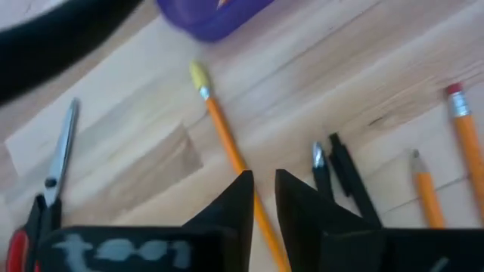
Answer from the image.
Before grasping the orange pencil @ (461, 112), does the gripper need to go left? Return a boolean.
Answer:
false
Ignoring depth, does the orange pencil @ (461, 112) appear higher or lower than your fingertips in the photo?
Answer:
higher
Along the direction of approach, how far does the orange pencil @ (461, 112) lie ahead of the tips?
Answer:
4.8 centimeters
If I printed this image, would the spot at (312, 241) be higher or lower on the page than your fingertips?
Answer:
lower
